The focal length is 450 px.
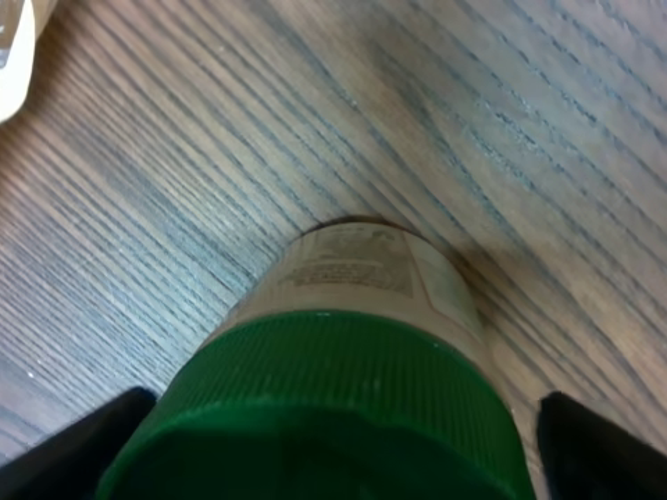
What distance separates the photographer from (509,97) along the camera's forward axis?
11.6cm

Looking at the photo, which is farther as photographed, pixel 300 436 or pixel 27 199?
pixel 27 199

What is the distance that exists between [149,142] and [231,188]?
0.03 meters

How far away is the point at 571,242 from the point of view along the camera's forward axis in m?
0.12

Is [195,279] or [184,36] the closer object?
[184,36]

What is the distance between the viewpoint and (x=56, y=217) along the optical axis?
5.76 inches

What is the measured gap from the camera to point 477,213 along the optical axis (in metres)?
0.13

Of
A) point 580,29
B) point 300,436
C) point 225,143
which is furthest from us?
point 225,143

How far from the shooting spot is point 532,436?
0.473ft

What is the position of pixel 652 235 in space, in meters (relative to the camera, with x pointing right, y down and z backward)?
(0.089, -0.004, -0.120)

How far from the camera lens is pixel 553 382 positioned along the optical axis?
13.8cm

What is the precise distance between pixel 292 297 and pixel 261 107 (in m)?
0.07

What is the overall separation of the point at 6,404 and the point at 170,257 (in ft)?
0.31

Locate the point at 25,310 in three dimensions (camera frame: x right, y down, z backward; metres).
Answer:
(-0.105, 0.021, -0.159)

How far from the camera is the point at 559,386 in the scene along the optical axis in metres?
0.14

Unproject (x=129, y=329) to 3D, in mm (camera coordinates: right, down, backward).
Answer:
(-68, 27, -155)

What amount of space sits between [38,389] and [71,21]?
0.13 metres

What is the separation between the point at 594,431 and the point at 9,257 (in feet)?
0.57

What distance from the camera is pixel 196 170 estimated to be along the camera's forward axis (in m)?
0.14

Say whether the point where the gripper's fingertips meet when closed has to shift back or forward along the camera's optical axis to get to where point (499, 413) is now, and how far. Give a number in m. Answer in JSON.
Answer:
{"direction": "back", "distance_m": 0.029}

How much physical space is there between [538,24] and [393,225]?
64 millimetres

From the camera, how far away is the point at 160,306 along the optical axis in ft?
0.49

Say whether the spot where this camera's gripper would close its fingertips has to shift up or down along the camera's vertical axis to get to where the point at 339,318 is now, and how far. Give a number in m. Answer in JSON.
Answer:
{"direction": "up", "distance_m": 0.024}

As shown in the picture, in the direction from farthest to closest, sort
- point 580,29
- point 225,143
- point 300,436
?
point 225,143 > point 580,29 > point 300,436

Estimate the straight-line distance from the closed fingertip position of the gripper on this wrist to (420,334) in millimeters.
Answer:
35

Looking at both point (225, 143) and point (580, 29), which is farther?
point (225, 143)

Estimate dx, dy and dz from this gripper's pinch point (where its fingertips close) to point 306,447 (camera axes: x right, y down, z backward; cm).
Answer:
(-0.8, -1.1, 4.2)
